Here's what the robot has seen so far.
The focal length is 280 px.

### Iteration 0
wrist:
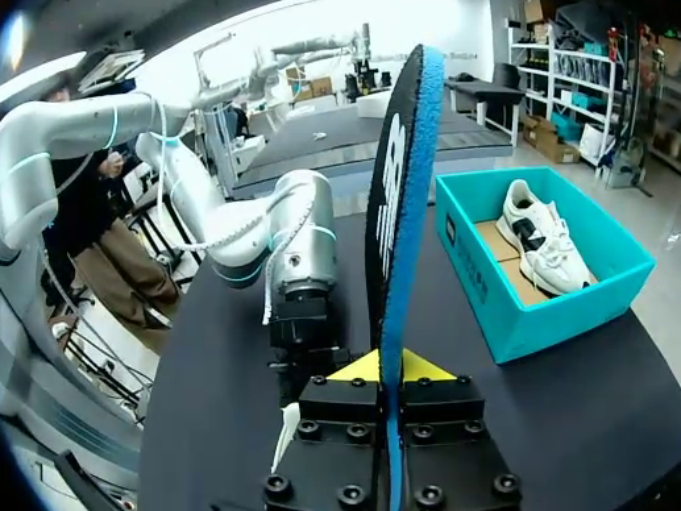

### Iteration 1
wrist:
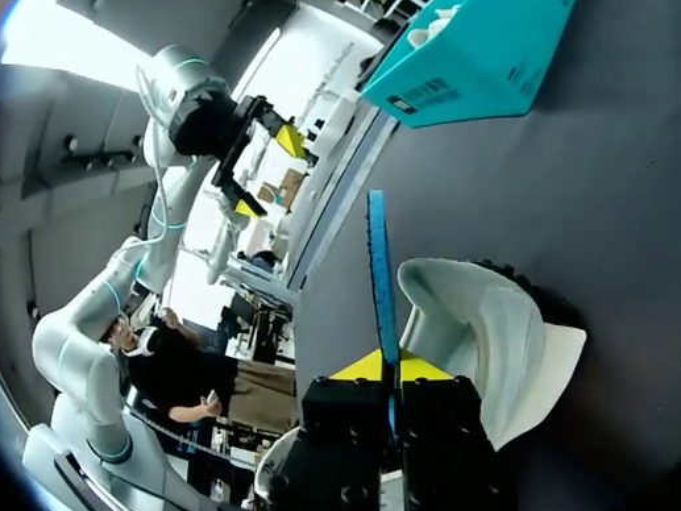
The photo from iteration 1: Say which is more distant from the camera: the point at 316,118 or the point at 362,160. The farther one is the point at 316,118.
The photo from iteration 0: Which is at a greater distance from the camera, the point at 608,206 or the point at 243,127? The point at 243,127 is farther.
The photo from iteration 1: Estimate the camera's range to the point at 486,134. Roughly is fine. Approximately 0.3 m.
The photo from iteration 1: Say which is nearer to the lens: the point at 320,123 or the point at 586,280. The point at 586,280 is the nearer one.
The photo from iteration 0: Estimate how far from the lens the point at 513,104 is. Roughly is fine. 2.5 m, roughly.
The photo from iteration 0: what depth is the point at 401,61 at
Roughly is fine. 3.1 m from the camera.
